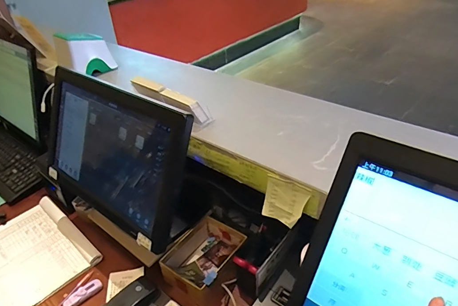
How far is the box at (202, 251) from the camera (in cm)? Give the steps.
Edges: (225, 224), (176, 285)
Actual size ≈ 16.9 cm
Apparent size = √((225 − 176)² + (285 − 224)²) = 78 px
Focal length ≈ 350 px
Distance = focal length × actual size ÷ apparent size = 350 × 16.9 ÷ 78 = 75.8 cm
